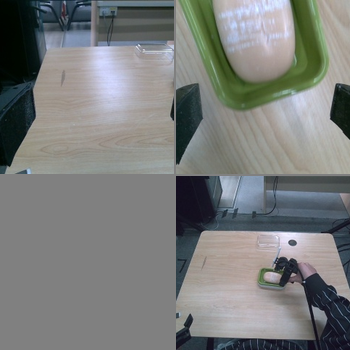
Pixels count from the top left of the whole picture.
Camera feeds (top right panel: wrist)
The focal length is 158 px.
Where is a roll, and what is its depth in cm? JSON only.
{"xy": [256, 40], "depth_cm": 10.9}
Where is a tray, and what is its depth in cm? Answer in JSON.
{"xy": [227, 90], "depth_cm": 11.5}
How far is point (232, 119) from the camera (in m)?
0.161
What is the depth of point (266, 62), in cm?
11.4
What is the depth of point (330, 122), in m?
0.173
